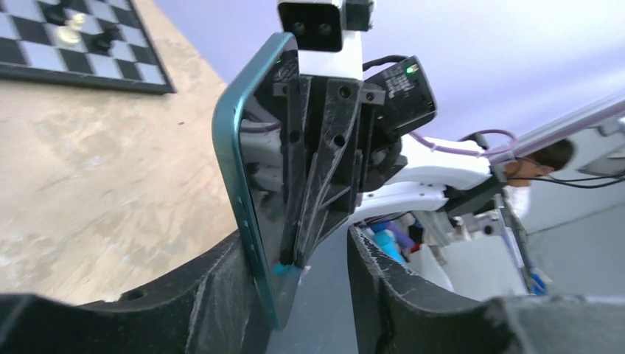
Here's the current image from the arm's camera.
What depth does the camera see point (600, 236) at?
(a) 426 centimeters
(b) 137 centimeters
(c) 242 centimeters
c
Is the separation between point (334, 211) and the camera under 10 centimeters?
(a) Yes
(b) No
b
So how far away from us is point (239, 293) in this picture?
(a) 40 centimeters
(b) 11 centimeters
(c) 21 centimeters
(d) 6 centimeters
b
